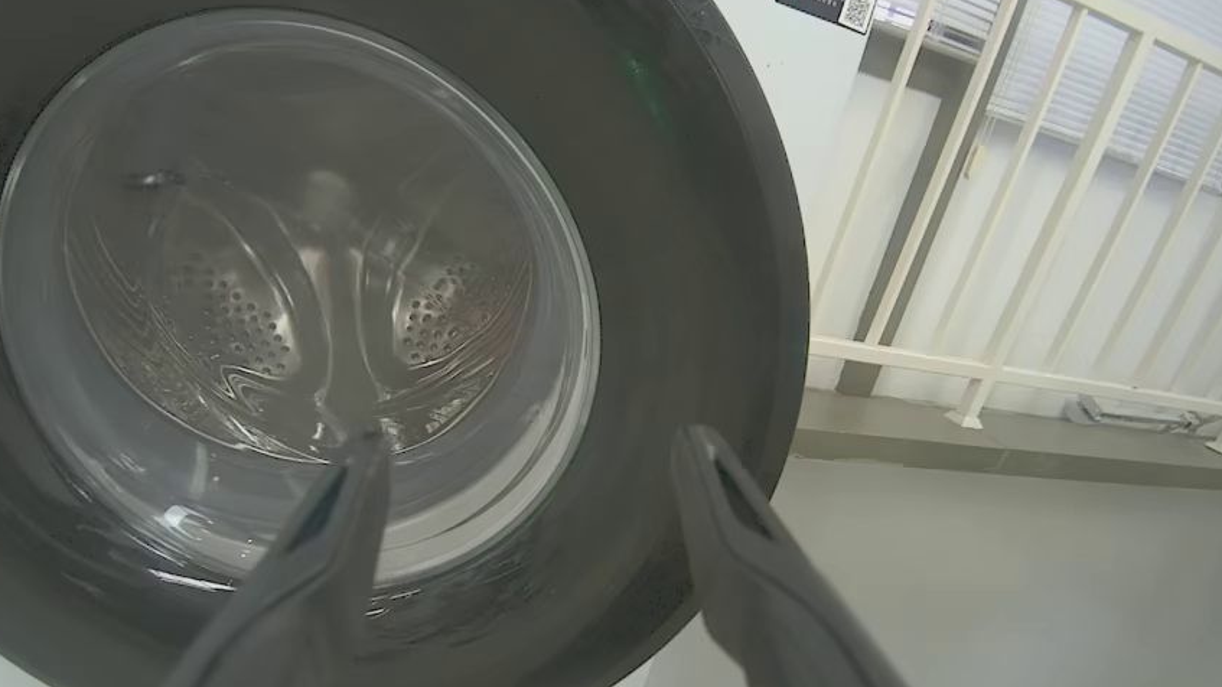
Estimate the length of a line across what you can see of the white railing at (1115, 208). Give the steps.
Physical size ≈ 89.8 cm
Endpoints: (1032, 389), (1194, 38)
Apparent size = sqrt((1194 - 1032)^2 + (389 - 38)^2) = 387 px
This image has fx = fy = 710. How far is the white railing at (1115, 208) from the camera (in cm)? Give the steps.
Distance from the camera = focal length * physical size / apparent size = 710 * 89.8 / 387 = 164.7 cm
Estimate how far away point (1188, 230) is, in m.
1.78
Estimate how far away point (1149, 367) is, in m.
1.93
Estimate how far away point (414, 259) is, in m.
0.42
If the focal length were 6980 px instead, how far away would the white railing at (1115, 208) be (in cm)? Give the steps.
Distance from the camera = focal length * physical size / apparent size = 6980 * 89.8 / 387 = 1619.6 cm
